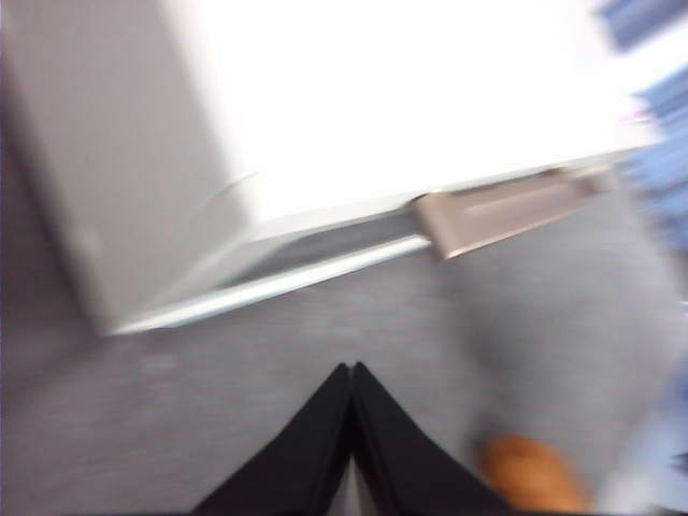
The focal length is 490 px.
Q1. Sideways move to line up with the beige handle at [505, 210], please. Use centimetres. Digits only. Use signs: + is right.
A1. +6.8

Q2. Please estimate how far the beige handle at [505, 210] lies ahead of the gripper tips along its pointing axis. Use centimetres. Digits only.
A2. 10.7

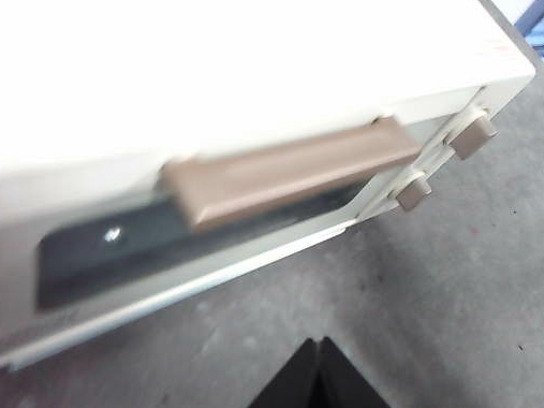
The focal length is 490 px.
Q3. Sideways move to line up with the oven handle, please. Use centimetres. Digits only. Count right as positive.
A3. -1.4

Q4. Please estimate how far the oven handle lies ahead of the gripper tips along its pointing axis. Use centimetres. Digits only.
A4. 9.8

